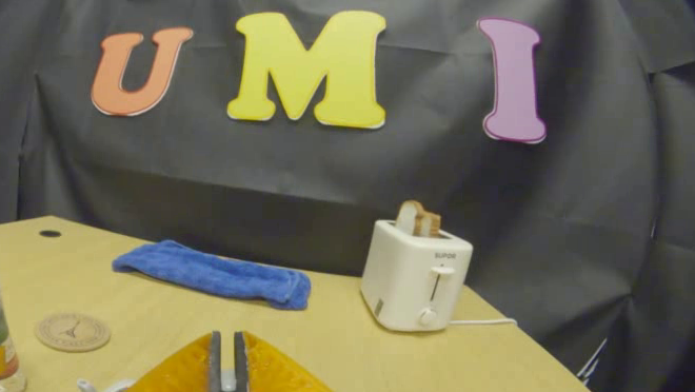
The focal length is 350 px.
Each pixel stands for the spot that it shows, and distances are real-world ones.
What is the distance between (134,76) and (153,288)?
0.685 m

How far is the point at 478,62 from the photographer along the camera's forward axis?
63.5 cm

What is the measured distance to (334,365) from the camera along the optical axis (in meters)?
0.370

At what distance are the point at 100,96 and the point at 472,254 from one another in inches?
42.55

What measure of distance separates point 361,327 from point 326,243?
0.263 meters

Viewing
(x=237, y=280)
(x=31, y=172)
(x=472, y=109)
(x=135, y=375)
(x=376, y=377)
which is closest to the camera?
(x=135, y=375)

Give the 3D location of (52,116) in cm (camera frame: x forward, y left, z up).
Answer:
(71.0, 89.0, 29.1)

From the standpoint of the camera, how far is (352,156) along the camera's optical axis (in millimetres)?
693

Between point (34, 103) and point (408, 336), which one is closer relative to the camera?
point (408, 336)

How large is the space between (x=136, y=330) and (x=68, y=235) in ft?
1.640

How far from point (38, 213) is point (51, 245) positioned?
0.422m

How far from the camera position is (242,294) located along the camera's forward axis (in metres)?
0.517

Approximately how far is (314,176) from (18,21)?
1190mm

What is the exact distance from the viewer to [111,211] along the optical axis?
74.3cm

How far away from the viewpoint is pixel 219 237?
72.6cm

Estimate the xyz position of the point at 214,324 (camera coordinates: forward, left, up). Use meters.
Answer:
(0.411, 0.172, -0.207)

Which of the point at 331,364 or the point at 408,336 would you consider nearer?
the point at 331,364

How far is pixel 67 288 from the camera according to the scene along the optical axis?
363 millimetres

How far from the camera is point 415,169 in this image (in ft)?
2.214

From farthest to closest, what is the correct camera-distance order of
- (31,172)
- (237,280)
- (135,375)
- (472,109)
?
1. (31,172)
2. (472,109)
3. (237,280)
4. (135,375)

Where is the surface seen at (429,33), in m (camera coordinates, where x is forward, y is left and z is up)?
(0.659, -0.214, 0.395)

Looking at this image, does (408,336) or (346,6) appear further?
(346,6)

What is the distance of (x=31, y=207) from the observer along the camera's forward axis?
0.724 metres
